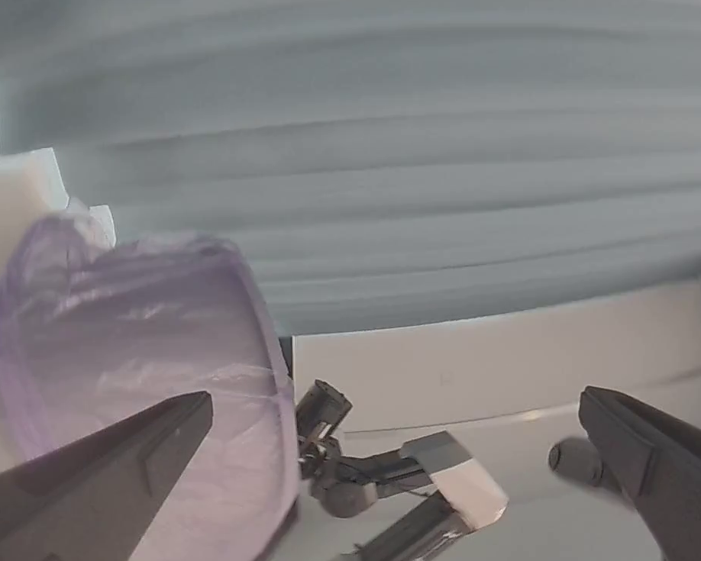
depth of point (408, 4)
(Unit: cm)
Roughly 39.9 cm.
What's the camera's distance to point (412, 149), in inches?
Roughly 25.3 in.
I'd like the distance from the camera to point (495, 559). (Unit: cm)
Roughly 160.3 cm.
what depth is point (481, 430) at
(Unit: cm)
Roughly 212.7 cm.
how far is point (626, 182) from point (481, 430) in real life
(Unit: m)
Roughly 1.745 m.
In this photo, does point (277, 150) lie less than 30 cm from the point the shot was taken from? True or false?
False.
